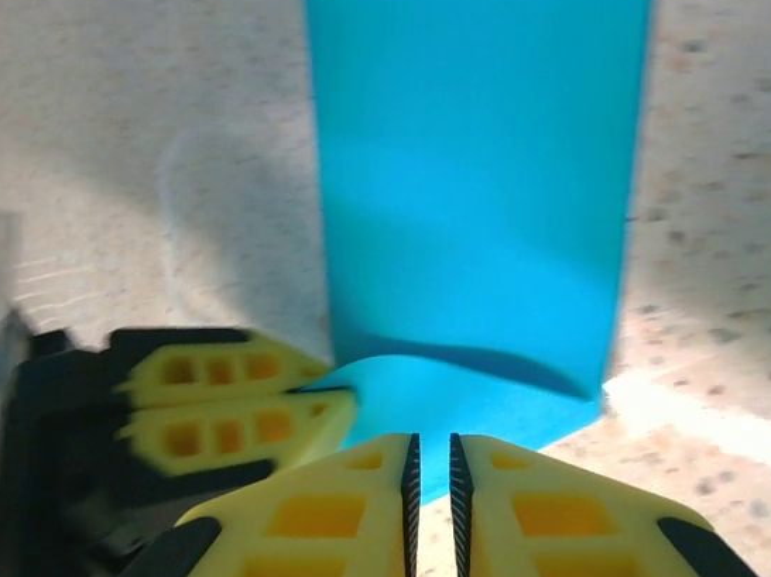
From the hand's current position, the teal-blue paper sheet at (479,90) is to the right.
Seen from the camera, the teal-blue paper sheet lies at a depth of 130mm.
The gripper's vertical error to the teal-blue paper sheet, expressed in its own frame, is 49mm up.
